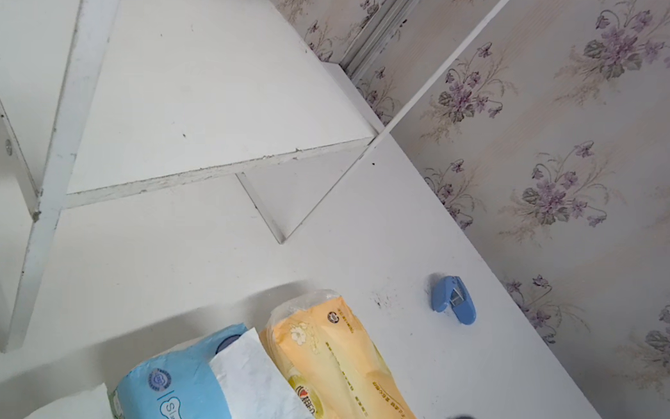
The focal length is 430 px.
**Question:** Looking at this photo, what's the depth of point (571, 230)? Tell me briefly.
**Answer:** The camera is separated from point (571, 230) by 75.0 centimeters.

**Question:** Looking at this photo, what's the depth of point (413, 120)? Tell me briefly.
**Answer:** The camera is separated from point (413, 120) by 89.0 centimeters.

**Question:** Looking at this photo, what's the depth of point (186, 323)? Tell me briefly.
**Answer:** The camera is separated from point (186, 323) by 35.4 centimeters.

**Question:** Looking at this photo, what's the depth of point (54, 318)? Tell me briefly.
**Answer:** The camera is separated from point (54, 318) by 28.6 centimeters.

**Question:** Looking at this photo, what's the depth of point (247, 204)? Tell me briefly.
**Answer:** The camera is separated from point (247, 204) by 48.5 centimeters.

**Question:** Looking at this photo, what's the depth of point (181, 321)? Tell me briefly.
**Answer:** The camera is separated from point (181, 321) by 35.2 centimeters.

